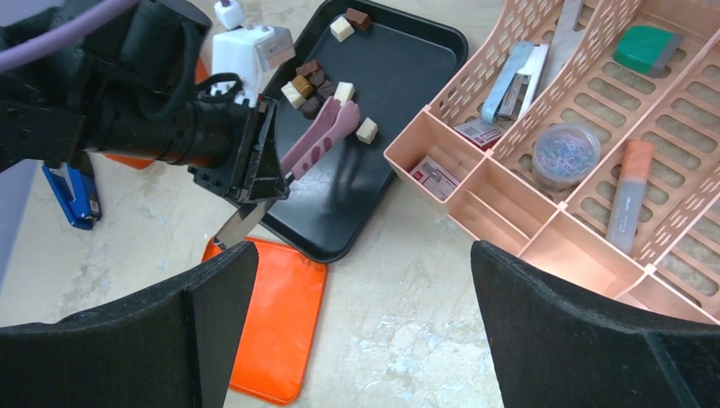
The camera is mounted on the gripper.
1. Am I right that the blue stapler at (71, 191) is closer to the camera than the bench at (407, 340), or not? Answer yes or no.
no
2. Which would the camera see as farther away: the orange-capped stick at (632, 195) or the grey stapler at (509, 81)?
the grey stapler
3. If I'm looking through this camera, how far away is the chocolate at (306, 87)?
51.0 cm
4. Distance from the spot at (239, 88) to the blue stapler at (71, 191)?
48.3 cm
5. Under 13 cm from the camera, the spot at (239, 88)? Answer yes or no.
no
